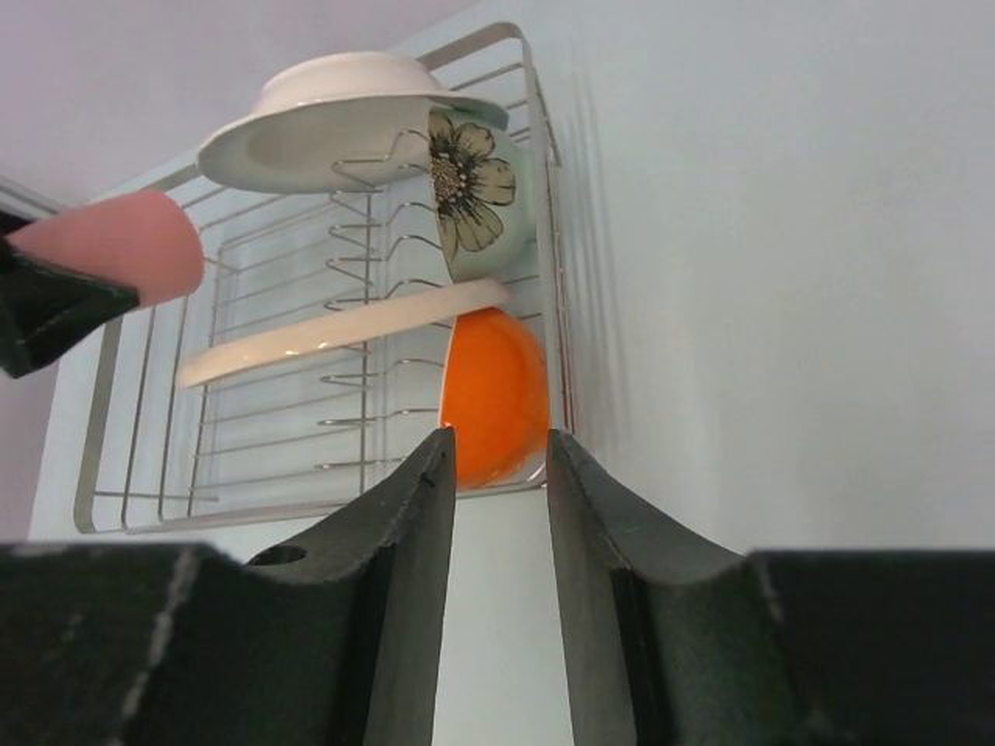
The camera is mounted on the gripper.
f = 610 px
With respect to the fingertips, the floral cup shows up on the left side of the frame.
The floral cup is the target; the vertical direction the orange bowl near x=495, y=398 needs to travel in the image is up.
